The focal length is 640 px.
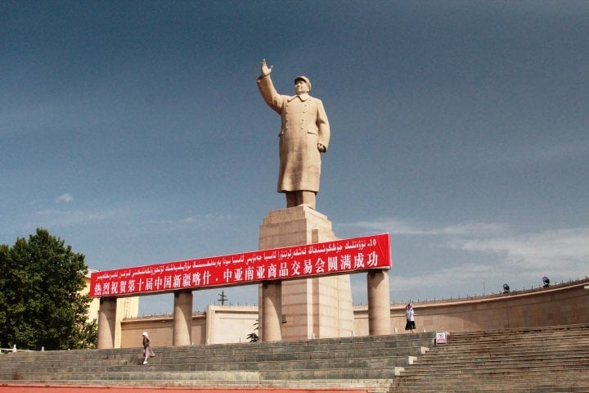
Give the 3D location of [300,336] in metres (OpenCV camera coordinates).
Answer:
(0.24, 5.52, 25.28)

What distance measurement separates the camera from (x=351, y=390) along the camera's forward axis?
14.2m

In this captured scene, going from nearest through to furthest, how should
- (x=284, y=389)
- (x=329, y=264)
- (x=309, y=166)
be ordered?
(x=284, y=389), (x=329, y=264), (x=309, y=166)

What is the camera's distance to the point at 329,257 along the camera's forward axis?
2302 centimetres

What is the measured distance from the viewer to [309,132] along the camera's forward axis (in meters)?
27.9

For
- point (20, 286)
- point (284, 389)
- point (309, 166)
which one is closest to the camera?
point (284, 389)

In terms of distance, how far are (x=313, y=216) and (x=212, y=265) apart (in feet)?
16.0

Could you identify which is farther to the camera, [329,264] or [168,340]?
[168,340]

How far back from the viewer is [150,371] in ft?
68.2

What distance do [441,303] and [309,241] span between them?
11339mm

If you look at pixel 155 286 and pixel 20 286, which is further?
pixel 20 286

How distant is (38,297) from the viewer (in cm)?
3703

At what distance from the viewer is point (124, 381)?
19938 mm

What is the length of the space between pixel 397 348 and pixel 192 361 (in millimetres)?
6979

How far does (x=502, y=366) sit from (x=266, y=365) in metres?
6.80

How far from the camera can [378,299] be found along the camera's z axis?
2200 cm

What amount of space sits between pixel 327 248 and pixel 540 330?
26.6 feet

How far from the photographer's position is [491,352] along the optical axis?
53.8ft

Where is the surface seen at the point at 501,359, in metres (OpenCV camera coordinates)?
(5.11, 4.00, 15.75)

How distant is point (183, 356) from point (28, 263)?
20595 mm

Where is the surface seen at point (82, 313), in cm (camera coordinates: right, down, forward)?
(-1294, 716, 3894)

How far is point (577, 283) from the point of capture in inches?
1123
